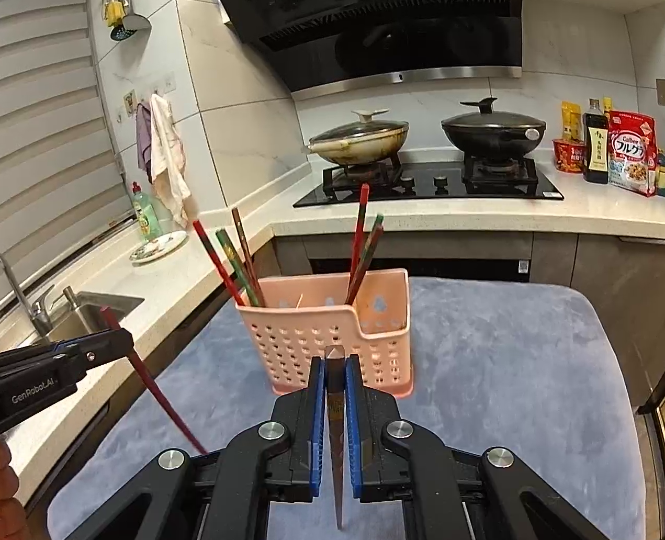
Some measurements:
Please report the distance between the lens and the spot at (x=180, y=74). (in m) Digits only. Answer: 0.732
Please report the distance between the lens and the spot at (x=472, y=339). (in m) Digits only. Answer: 0.426
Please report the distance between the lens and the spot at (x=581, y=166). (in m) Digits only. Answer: 0.815
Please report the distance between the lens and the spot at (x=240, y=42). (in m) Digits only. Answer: 0.891
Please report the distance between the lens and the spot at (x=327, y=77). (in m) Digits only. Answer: 1.074
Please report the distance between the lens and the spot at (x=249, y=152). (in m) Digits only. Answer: 1.005
